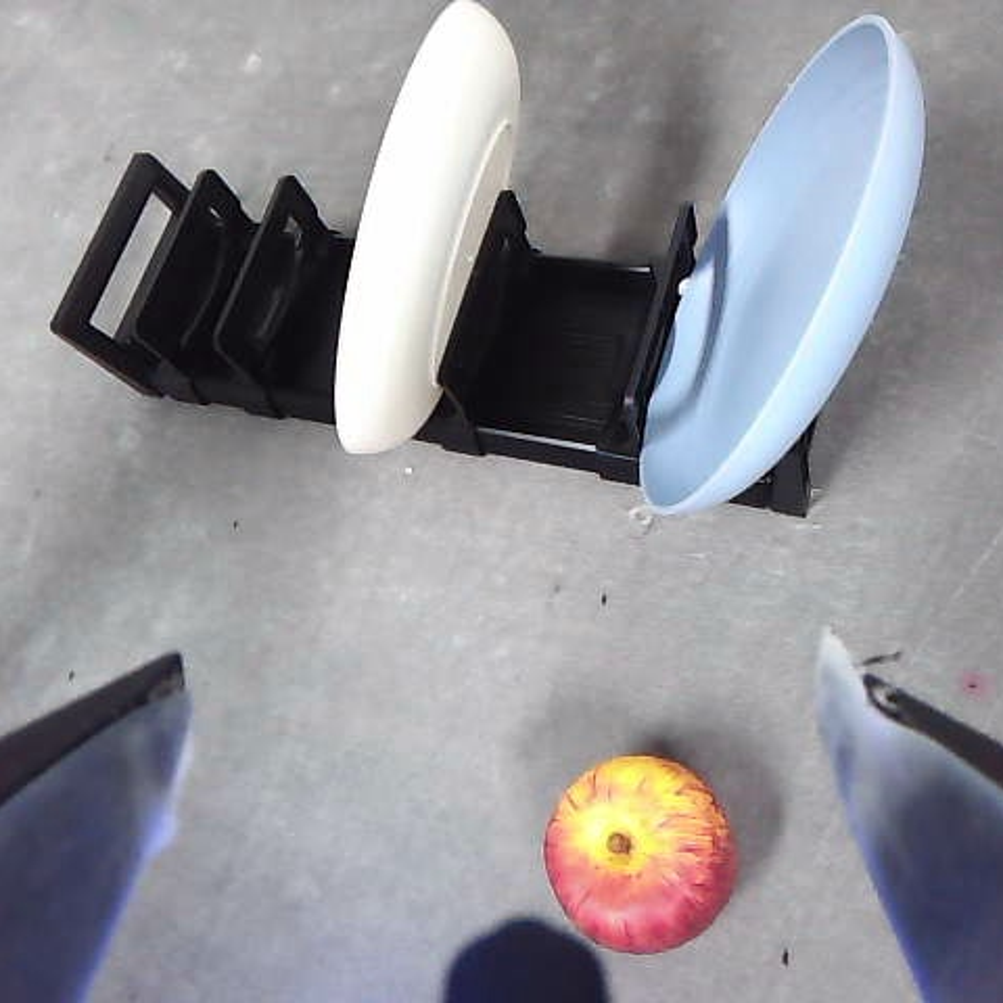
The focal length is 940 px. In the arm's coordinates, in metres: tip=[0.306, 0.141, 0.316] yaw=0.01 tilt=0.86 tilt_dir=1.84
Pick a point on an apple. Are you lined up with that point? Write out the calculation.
Apple: at (640, 853)
Where the gripper would land if it went straight down: (690, 847)
Error right in the picture ≈ -0.018 m
Error up in the picture ≈ -0.001 m
Picture right, in the arm's axes = (cos(yaw), sin(yaw)) = (cos(0.01), sin(0.01)) = (1.000, 0.010)
Picture up, in the arm's axes = (-sin(yaw), cos(yaw)) = (-0.010, 1.000)
Move = error right × picture right + error up × picture up = -0.018 × (1.000, 0.010) + (-0.001) × (-0.010, 1.000) = (-0.018, -0.001) m
Target = tip + move = (0.306, 0.141) + (-0.018, -0.001) = (0.288, 0.140) m
Length of the move = √((-0.018)² + (-0.001)²) = 0.018 m
Lined up (within 0.02 m)? 0.018 < 0.02, so yes
